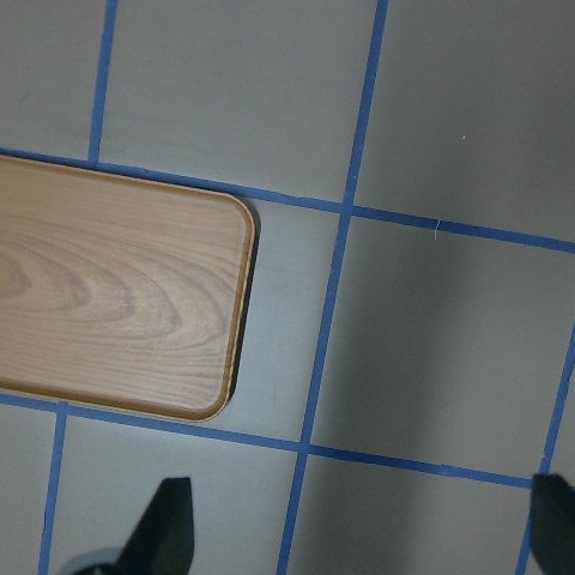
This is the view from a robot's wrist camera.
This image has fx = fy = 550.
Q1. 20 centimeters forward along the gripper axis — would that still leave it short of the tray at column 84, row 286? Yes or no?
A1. yes

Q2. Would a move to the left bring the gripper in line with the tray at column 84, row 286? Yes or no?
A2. yes

